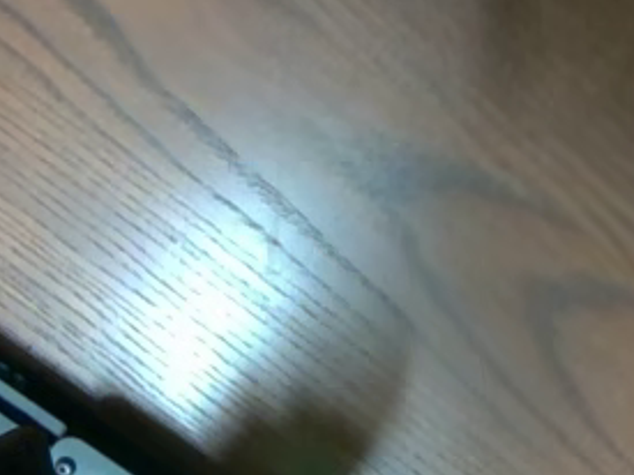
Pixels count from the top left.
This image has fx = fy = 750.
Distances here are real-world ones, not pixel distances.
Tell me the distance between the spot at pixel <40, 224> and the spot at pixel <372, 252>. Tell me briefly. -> Just about 151 millimeters.
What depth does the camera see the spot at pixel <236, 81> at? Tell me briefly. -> Approximately 330 millimeters.
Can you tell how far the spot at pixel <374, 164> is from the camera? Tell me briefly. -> Its depth is about 329 millimeters.
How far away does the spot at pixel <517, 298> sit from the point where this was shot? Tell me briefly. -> Somewhere near 333 millimeters.
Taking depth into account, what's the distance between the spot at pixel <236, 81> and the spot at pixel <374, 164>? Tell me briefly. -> They're about 70 millimeters apart.
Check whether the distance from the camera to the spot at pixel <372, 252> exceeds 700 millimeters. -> no
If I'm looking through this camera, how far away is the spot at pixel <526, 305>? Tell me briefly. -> The spot at pixel <526, 305> sits about 333 millimeters away.
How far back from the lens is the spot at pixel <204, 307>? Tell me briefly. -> It's roughly 353 millimeters from the lens.
